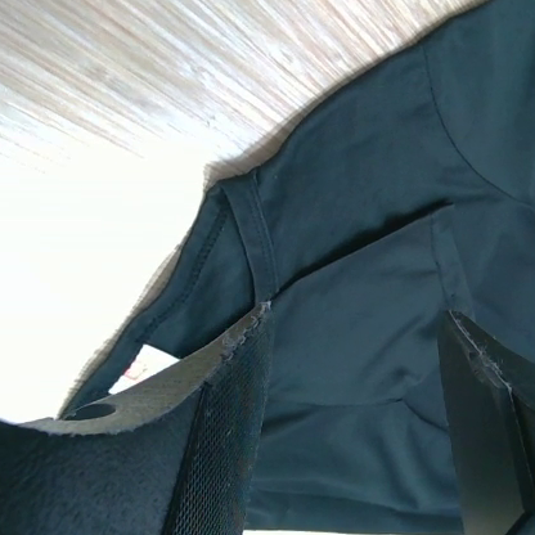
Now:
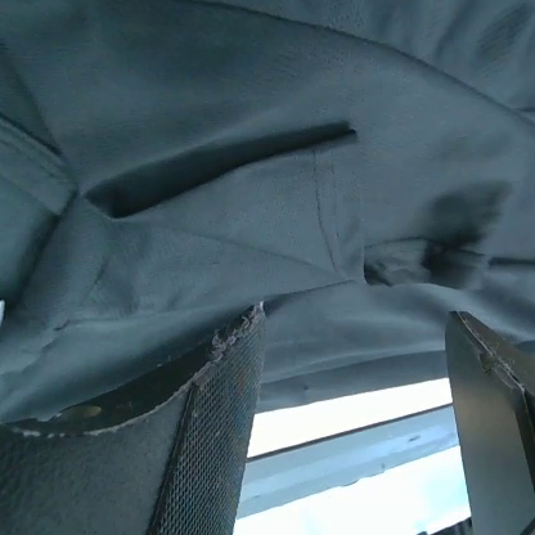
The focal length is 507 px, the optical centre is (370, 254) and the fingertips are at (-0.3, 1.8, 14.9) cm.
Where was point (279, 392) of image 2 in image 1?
[267, 504]
